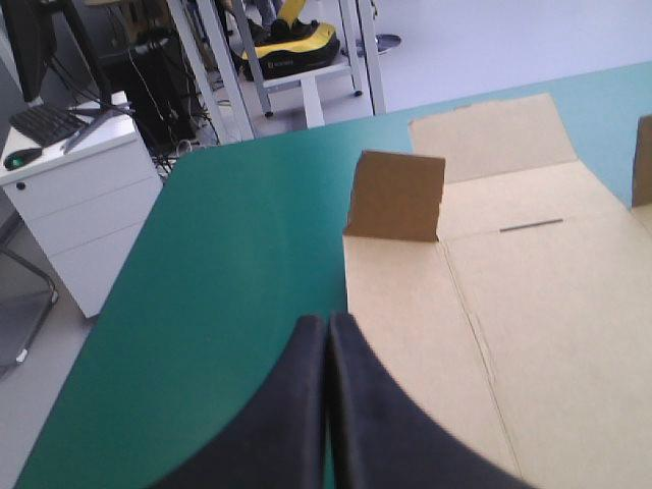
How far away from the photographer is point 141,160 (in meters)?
1.600

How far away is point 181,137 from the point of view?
2143 millimetres

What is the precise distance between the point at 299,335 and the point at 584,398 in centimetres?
32.0

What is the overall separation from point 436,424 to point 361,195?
1.369ft

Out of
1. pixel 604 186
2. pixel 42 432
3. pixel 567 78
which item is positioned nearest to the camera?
pixel 42 432

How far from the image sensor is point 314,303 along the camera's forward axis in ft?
1.556

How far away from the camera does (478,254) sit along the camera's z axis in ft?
1.580

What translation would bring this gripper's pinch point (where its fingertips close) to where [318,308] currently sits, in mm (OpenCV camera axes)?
(-5, 51, 348)

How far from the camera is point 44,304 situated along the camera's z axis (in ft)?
6.584

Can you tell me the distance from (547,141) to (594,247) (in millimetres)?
177

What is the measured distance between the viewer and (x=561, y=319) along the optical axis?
40.1 cm

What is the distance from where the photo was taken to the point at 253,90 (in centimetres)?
285.2

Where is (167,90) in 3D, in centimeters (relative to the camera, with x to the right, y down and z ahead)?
(-61.4, -51.6, 201.6)

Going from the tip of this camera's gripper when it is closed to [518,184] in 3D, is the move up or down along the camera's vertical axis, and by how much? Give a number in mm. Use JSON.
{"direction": "up", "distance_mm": 70}

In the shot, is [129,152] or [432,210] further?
[129,152]

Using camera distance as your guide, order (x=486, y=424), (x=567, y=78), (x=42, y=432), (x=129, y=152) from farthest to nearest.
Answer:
(x=129, y=152), (x=567, y=78), (x=42, y=432), (x=486, y=424)

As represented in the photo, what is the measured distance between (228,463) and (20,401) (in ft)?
6.318

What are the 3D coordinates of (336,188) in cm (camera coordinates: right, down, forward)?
(1.9, -3.9, 63.3)

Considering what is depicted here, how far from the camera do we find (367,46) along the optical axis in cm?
186.8

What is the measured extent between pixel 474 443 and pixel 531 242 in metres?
0.213

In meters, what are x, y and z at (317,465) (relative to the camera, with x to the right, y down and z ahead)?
(-0.001, 0.032, 0.065)

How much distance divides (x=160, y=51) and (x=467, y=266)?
1.787 m

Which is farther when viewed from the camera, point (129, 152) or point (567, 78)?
point (129, 152)

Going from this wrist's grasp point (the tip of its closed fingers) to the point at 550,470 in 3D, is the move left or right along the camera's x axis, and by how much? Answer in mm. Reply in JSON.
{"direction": "right", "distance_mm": 139}

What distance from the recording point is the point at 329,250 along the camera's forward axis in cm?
53.5

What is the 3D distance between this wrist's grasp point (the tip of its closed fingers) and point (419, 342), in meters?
0.309

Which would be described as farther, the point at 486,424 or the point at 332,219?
the point at 332,219
